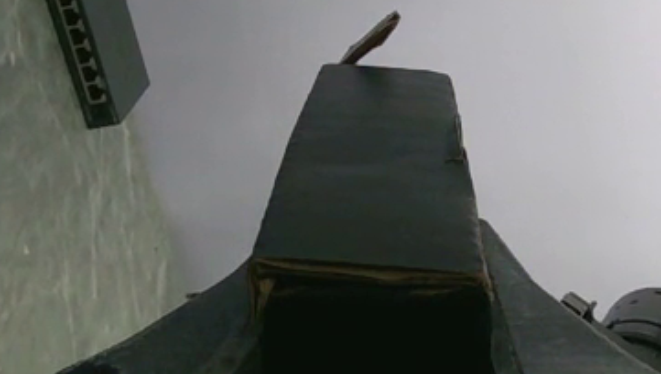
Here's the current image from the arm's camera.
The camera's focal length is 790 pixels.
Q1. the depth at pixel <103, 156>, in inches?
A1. about 25.9in

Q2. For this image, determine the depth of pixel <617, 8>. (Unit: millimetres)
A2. about 766mm

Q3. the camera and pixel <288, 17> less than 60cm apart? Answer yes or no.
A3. no

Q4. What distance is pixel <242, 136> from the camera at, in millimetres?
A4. about 811mm

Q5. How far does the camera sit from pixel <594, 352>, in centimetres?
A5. about 8.3cm

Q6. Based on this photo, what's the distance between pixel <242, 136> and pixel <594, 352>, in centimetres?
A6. about 74.1cm

